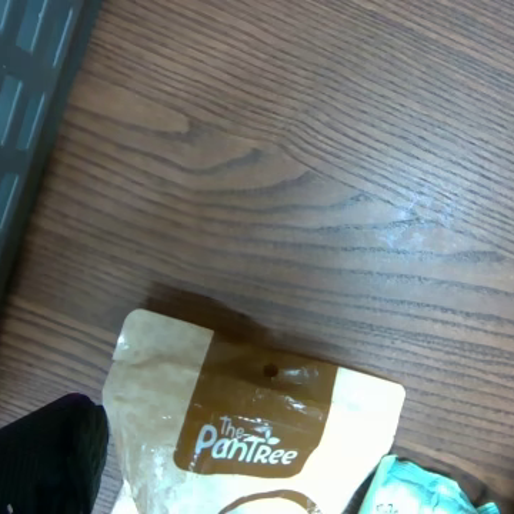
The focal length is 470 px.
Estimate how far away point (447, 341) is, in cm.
26.3
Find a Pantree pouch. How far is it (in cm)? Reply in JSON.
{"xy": [253, 427], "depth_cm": 22.8}
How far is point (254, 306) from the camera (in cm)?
25.5
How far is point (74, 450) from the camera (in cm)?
8.8
